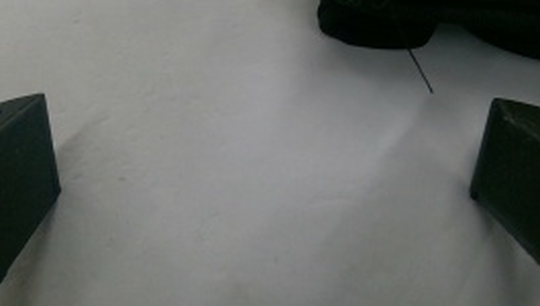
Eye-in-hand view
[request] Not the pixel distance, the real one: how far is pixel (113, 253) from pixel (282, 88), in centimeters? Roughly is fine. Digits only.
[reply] 5
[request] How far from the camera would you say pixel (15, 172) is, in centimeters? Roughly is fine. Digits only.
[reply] 7
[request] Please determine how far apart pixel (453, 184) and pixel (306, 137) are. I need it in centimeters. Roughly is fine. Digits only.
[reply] 3
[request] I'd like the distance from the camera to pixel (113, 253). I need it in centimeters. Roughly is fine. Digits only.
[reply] 9
